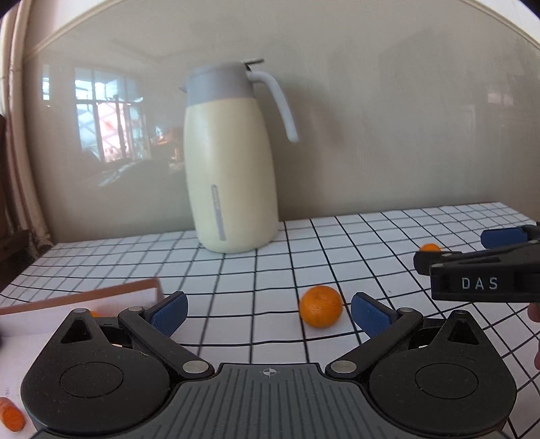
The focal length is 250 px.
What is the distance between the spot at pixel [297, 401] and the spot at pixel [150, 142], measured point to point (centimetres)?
50.3
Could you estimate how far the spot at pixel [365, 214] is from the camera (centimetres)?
45.3
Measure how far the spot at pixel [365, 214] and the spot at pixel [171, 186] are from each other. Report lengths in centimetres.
37.9
